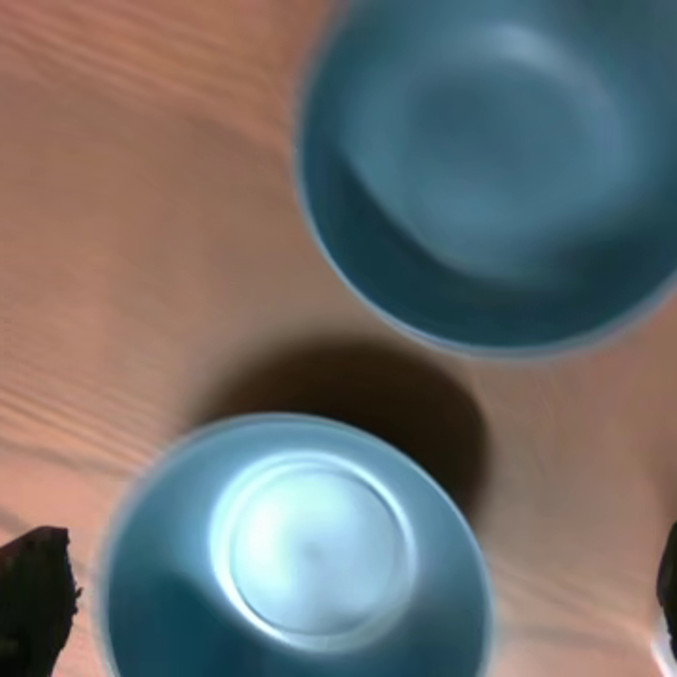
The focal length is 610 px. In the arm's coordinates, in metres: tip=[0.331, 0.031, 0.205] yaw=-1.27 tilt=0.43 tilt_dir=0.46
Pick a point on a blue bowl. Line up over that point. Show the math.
Blue bowl: at (519, 140)
Spot straight below the gripper: (380, 392)
Offset right in the image: about 0.066 m
Offset up in the image: about 0.124 m
Image right, in the arm's axes = (cos(yaw), sin(yaw)) = (cos(-1.27), sin(-1.27)) = (0.296, -0.955)
Image up, in the arm's axes = (-sin(yaw), cos(yaw)) = (0.955, 0.296)
Move = offset right * image right + offset up * image up = 0.066 * (0.296, -0.955) + 0.124 * (0.955, 0.296) = (0.138, -0.026) m
New position = tip + move = (0.331, 0.031) + (0.138, -0.026) = (0.469, 0.005) m
Length of the move = sqrt(0.138^2 + (-0.026)^2) = 0.140 m
Lined up to begin with (within 0.02 m)? 0.140 >= 0.02, so no
